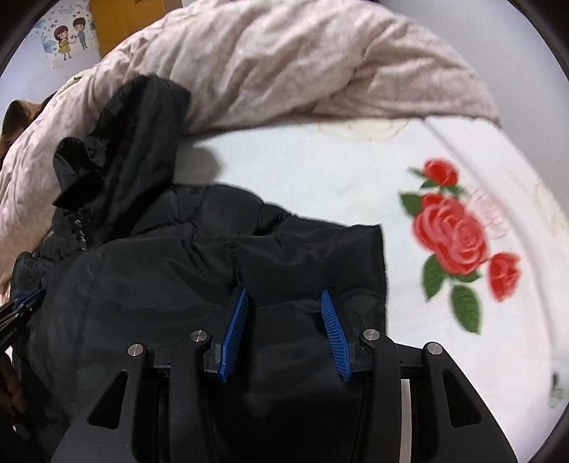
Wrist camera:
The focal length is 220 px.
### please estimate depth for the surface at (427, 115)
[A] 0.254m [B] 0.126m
[A]

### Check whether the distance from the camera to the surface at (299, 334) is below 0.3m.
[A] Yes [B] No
[A]

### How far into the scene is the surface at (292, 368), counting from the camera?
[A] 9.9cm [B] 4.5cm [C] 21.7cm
[A]

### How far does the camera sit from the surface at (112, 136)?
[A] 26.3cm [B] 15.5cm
[B]

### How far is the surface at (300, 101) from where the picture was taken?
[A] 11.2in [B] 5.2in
[A]

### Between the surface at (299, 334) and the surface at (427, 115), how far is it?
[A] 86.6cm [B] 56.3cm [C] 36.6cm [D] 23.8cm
[C]

